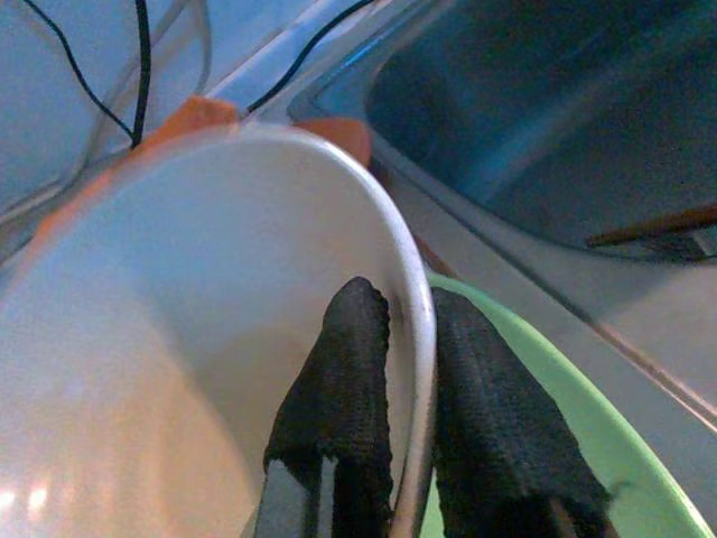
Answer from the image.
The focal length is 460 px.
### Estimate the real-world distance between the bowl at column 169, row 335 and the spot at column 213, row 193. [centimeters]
5.7 cm

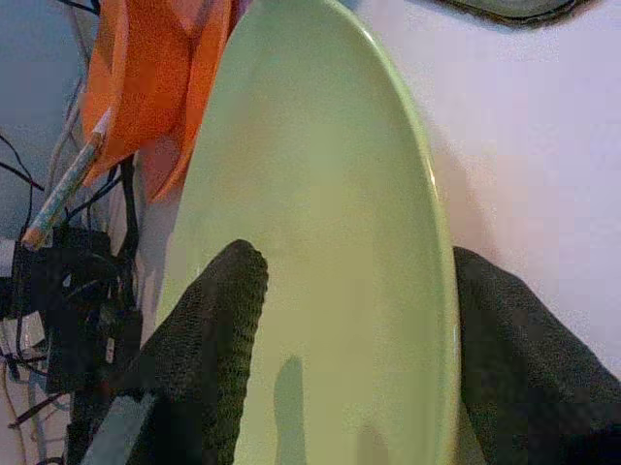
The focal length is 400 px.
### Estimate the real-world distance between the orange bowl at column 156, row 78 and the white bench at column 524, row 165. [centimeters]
24.6 cm

